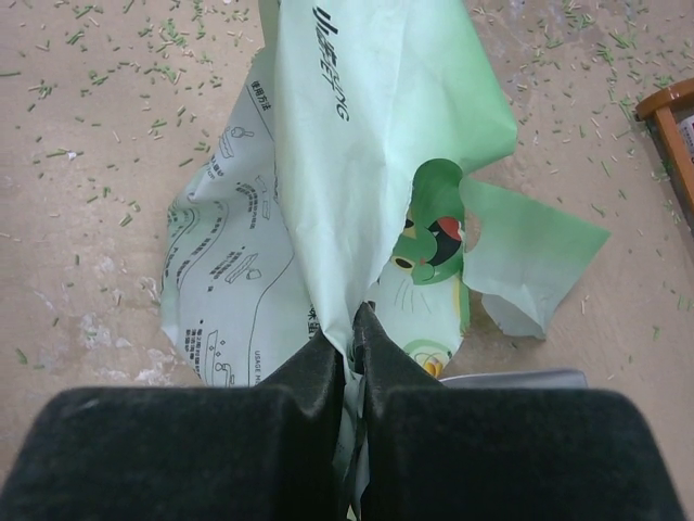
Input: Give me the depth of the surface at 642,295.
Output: ~32.1 cm.
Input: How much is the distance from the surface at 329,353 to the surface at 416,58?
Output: ~13.7 cm.
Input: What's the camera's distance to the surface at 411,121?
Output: ~17.2 cm.
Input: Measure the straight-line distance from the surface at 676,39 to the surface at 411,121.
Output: ~35.0 cm.
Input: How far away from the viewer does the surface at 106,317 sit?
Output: ~27.7 cm.
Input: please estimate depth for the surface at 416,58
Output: ~17.8 cm.
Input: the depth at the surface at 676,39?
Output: ~36.6 cm.
